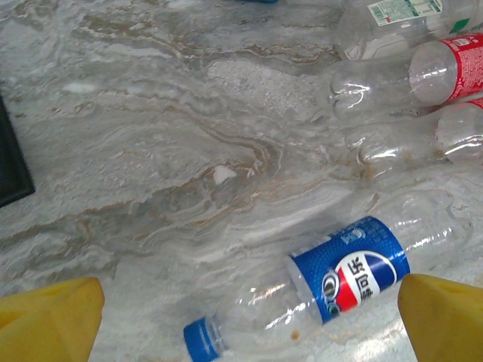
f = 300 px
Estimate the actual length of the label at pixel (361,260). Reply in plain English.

The overall length of the label at pixel (361,260) works out to 7.5 cm.

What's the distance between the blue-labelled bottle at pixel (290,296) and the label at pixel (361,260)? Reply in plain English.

The distance of the blue-labelled bottle at pixel (290,296) from the label at pixel (361,260) is about 5.7 cm.

